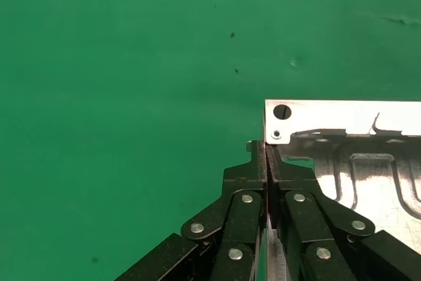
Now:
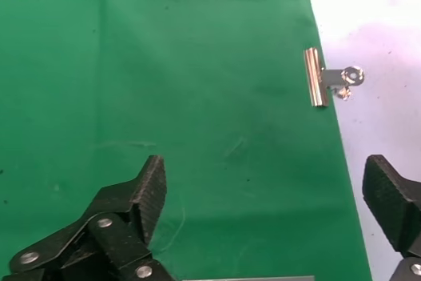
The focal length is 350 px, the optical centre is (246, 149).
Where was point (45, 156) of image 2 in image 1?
[281, 21]
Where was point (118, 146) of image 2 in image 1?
[370, 19]
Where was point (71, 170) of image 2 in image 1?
[310, 42]
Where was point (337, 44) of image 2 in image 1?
out of view
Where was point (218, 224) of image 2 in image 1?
out of view
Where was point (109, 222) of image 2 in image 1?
on the gripper
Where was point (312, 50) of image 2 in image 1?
out of view
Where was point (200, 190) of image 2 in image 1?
out of view
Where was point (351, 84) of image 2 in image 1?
out of view
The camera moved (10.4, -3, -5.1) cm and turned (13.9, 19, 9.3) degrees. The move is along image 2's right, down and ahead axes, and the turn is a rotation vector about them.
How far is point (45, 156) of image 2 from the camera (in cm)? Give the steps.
Same point in image 1: (281, 21)
Lens distortion: small
Corrected for the turn = (281, 21) rotated by (-13.9, -19, -9.3) degrees = (151, 115)
Parallax in x = 151 − 45 = 106 px
Pixels from centre = 151 − 246 = -95 px
Depth = (focal length × move right − pixels from centre × move ahead) ÷ parallax = (350 × 10.4 − (-95) × (-5.1)) ÷ 106 = (3640 − 484.5) ÷ 106 = 3155.5 ÷ 106 = 29.8 cm
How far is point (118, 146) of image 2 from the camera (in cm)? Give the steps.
Same point in image 1: (370, 19)
Lens distortion: small
Corrected for the turn = (370, 19) rotated by (-13.9, -19, -9.3) degrees = (232, 106)
Parallax in x = 232 − 118 = 114 px
Pixels from centre = 232 − 246 = -14 px
Depth = (focal length × move right − pixels from centre × move ahead) ÷ parallax = (350 × 10.4 − (-14) × (-5.1)) ÷ 114 = (3640 − 71.4) ÷ 114 = 3568.6 ÷ 114 = 31.3 cm
